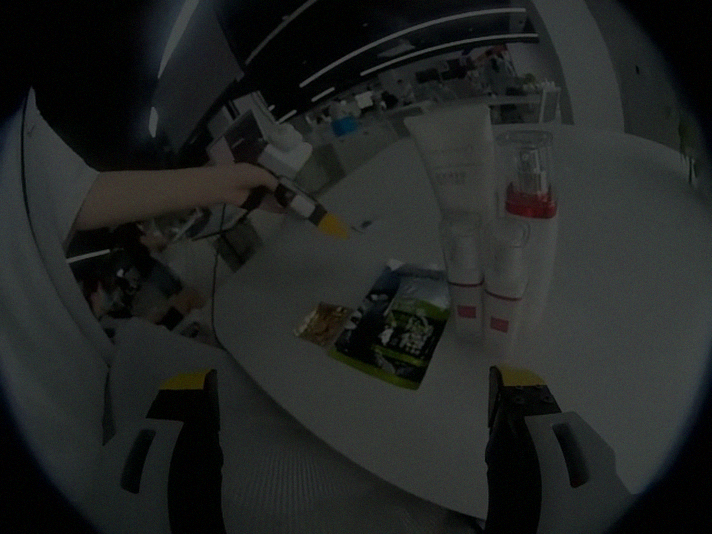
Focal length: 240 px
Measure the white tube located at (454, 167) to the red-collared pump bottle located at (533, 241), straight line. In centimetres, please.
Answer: 7.3 centimeters
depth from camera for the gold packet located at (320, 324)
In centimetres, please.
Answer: 30.0 centimeters
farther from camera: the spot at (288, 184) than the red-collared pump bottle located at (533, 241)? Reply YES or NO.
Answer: YES
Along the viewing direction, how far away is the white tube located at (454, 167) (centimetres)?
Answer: 13.7 centimeters
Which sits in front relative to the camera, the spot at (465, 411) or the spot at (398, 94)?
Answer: the spot at (465, 411)
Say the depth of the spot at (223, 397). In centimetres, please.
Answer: 26.2 centimeters
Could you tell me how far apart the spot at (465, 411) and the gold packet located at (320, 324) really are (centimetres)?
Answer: 20.5 centimeters
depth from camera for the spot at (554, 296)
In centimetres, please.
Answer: 17.6 centimeters
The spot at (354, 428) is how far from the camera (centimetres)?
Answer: 17.5 centimeters
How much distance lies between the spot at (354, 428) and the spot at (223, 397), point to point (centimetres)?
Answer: 20.8 centimeters
